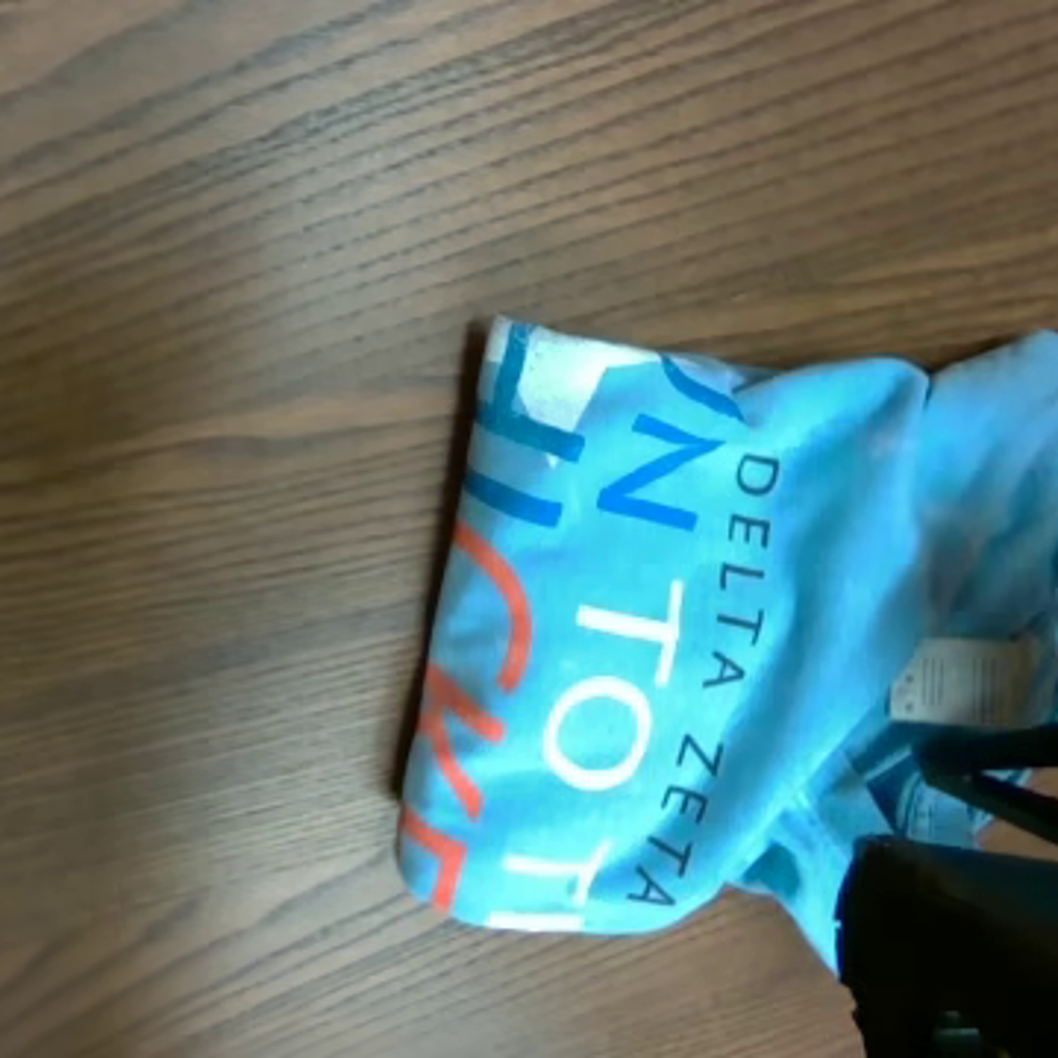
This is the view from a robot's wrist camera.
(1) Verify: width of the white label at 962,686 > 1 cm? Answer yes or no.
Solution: Yes.
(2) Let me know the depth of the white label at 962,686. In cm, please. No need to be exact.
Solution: 31
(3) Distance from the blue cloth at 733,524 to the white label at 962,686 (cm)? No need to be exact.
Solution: 10
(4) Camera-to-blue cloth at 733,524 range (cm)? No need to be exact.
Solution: 30
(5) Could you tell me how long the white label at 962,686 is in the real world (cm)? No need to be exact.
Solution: 5
